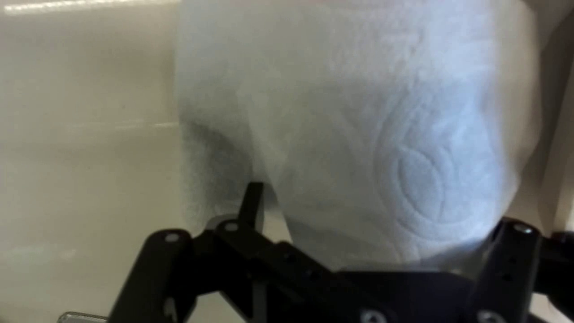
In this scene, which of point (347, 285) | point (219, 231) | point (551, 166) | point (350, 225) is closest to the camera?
point (347, 285)

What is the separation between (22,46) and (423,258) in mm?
175

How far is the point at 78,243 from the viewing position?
0.628 ft

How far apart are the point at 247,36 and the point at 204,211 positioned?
91 mm

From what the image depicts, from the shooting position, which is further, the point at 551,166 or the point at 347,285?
the point at 551,166

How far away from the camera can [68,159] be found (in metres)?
0.158

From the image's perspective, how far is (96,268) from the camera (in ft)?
0.669

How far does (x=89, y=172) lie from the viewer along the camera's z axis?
163 mm

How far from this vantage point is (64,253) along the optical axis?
0.642 feet

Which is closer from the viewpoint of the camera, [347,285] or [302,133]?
[347,285]

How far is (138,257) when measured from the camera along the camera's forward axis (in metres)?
0.099

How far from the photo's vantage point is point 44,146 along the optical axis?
6.06 inches

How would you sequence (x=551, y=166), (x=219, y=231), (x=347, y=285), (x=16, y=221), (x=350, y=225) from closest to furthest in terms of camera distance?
1. (x=347, y=285)
2. (x=219, y=231)
3. (x=350, y=225)
4. (x=551, y=166)
5. (x=16, y=221)

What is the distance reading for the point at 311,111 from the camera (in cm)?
13.7

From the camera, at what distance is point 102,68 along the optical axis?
0.439ft

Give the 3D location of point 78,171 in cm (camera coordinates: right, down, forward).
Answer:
(-10.4, 0.4, 16.3)

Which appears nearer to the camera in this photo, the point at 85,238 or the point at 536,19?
the point at 536,19

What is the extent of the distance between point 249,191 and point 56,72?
0.303 feet

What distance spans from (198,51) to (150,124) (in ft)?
0.138

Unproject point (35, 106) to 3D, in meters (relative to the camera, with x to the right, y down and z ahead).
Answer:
(-0.110, -0.025, 0.142)

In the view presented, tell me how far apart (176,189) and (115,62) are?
6.7 centimetres

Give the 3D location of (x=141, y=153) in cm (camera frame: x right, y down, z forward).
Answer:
(-7.0, -0.4, 15.7)

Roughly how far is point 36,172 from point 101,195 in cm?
3.1
